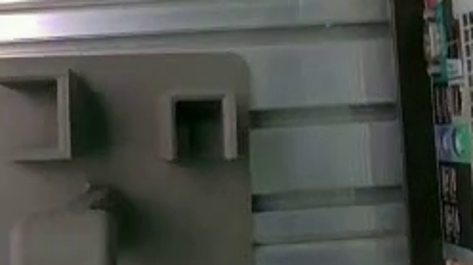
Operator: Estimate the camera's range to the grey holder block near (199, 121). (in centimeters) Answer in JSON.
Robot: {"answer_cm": 34.5}
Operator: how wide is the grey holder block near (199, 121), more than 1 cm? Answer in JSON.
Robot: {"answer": true}
